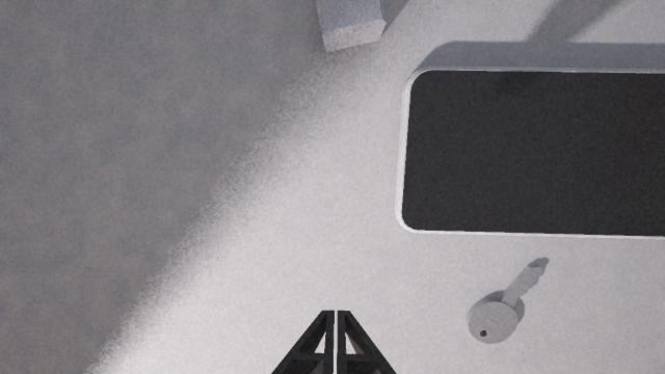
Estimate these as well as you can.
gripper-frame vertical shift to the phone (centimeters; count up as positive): 4.8
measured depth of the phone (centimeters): 12.0
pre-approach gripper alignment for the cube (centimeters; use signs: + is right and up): [0.5, 9.4]
